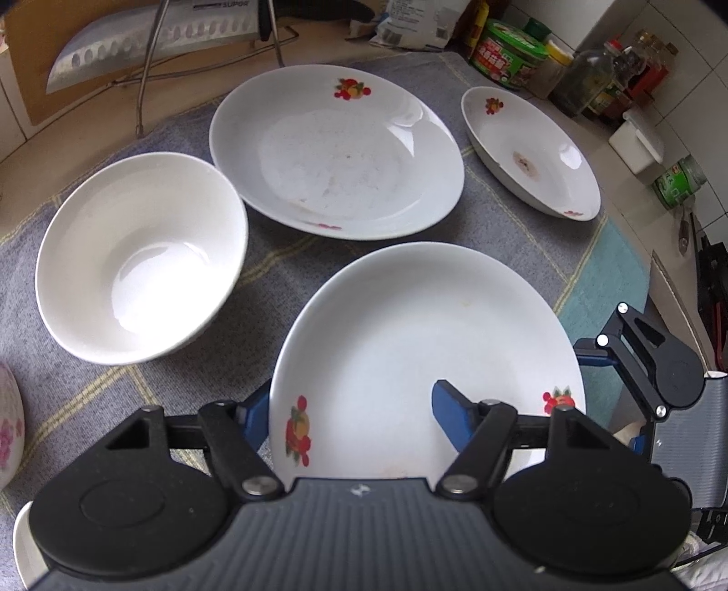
Question: Range to the plain white bowl at (136,254)? I need it in millimetres. Number only.
Answer: 165

Question: The smaller dish at (532,154) is it farther from camera than the big deep plate at (336,150)?
Answer: Yes

Question: Which is more close to camera, the spot at pixel (460,491) or the spot at pixel (311,223)?
Answer: spot at pixel (460,491)

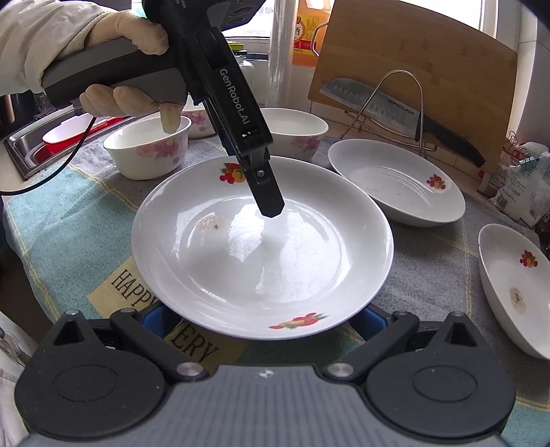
Question: Range to the spot at pixel (301,263)? I need it in millimetres. Number only.
Answer: 164

Question: The spot at pixel (175,298) is it farther from camera than the plate at (261,261)?
Answer: No

Question: Which is more close to camera, the spot at pixel (421,178) or the spot at pixel (126,44)?
Answer: spot at pixel (126,44)

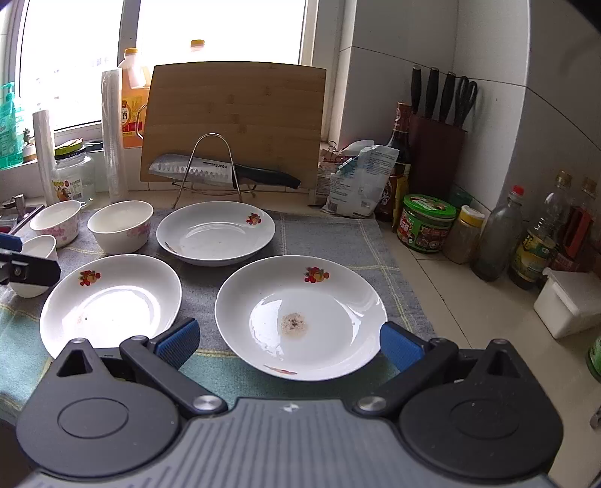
Question: Range to the spot at pixel (115,328)? I need it in millimetres. Number only.
Answer: 259

Question: The spot at pixel (223,244) is it farther from camera than the stained plate at (300,315)?
Answer: Yes

Question: Which is more close to camera, the spot at pixel (372,166) or the spot at pixel (498,259)?
Answer: spot at pixel (498,259)

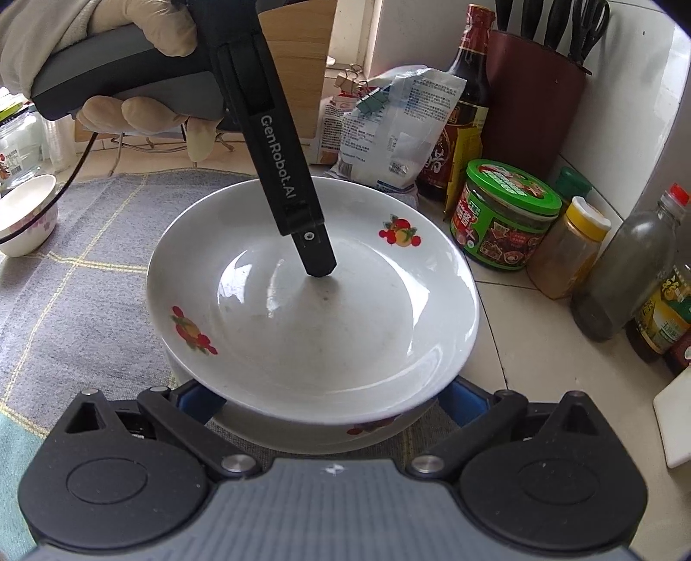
Question: Range to the top plate at (311,311)? I need it in millimetres. Number only.
Answer: 169

Question: The spot at pixel (229,64) is it farther from camera than the grey checked cloth at (86,280)?
Answer: No

Question: Which is more close to camera, the spot at pixel (205,49) or the spot at pixel (556,109)?
Answer: spot at pixel (205,49)

